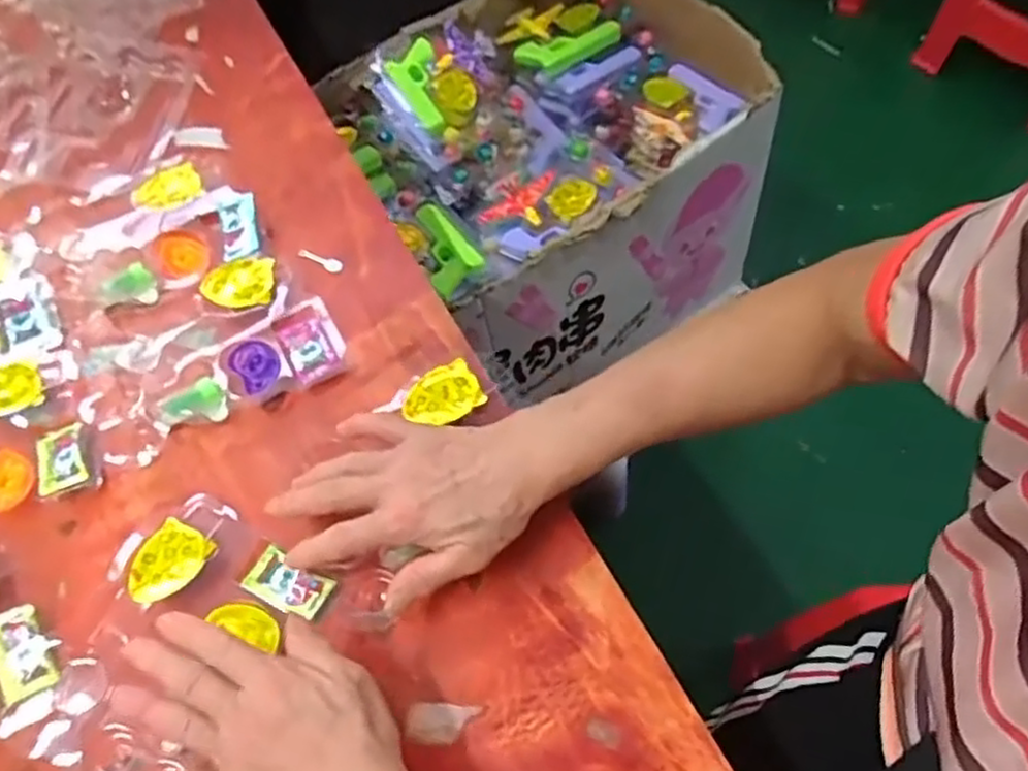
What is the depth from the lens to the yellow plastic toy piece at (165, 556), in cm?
46.0
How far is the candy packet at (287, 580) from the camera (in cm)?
45.7
